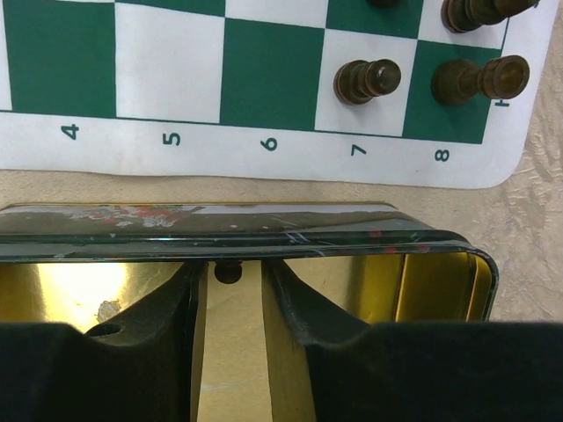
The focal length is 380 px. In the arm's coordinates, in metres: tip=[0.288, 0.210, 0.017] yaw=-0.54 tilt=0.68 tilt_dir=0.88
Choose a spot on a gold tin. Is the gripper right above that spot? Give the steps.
Gold tin: pixel (210, 234)
Spot straight below the gripper: (234, 255)
Offset right in the image ≈ -0.011 m
Offset up in the image ≈ 0.019 m
Image right, in the arm's axes = (cos(yaw), sin(yaw)) = (cos(-0.54), sin(-0.54)) = (0.858, -0.514)
Image up, in the arm's axes = (-sin(yaw), cos(yaw)) = (0.514, 0.858)
Move = offset right × image right + offset up × image up = -0.011 × (0.858, -0.514) + 0.019 × (0.514, 0.858) = (0.000, 0.022) m
Goal = tip + move = (0.288, 0.210) + (0.000, 0.022) = (0.288, 0.232) m
Length of the move = √(0.000² + 0.022²) = 0.022 m
Lined up (within 0.02 m)? 0.022 ≥ 0.02, so no
